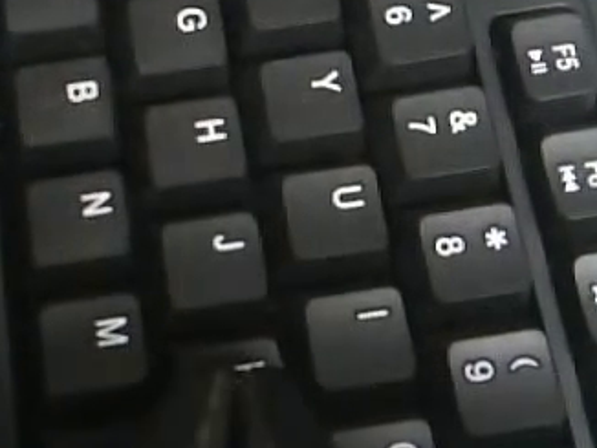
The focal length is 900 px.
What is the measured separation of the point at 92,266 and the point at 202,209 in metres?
0.019

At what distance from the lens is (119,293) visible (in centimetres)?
13.1

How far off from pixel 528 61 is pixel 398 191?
0.096 feet

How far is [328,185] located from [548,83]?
3.8cm

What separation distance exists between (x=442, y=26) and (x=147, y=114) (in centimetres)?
4.8

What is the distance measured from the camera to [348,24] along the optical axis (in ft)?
0.482

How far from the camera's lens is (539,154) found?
5.53 inches

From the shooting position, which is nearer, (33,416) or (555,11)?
(33,416)

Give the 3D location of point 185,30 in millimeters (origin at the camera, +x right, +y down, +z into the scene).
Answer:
(-18, -31, 142)

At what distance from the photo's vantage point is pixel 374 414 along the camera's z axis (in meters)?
0.130

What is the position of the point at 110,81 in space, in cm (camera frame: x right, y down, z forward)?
(-2.9, -2.2, 14.0)

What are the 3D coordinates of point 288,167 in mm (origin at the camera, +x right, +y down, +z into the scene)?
(-2, -9, 139)

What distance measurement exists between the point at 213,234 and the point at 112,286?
17 millimetres

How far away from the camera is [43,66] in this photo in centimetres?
13.8

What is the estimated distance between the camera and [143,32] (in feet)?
0.463

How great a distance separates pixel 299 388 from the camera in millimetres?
130

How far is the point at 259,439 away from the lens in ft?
0.308

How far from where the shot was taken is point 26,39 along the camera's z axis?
0.458 feet

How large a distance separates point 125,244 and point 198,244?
0.036 ft

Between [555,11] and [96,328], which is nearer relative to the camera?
[96,328]
